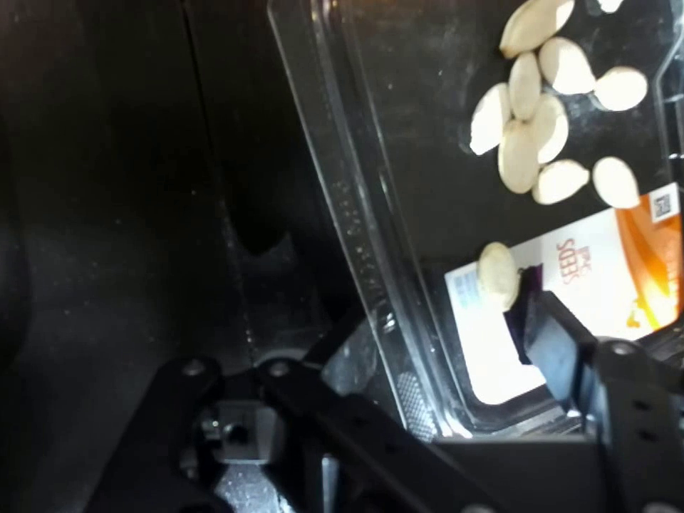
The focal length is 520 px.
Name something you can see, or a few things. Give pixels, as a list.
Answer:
- shallow clear plastic tray (351, 214)

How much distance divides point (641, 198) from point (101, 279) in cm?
17.6

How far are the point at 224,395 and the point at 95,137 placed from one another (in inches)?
2.97

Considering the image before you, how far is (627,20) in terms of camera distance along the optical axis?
0.533 ft

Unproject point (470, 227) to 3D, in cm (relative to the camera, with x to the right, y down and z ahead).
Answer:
(4.2, -0.9, 17.1)

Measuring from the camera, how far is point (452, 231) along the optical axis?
6.65 inches

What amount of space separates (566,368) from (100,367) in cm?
12.5

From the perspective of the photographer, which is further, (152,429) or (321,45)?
(321,45)

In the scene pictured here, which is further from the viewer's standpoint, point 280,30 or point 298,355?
point 298,355

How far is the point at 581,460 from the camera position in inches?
3.52

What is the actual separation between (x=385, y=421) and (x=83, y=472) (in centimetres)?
10.5

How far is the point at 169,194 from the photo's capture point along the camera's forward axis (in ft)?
0.466

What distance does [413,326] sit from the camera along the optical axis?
170 mm

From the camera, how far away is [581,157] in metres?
0.173

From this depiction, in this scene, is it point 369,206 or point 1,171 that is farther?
point 369,206

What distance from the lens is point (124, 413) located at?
150 mm

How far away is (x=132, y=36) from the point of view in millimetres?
132

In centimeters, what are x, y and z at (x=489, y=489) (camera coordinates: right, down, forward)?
(2.2, 3.4, 7.6)
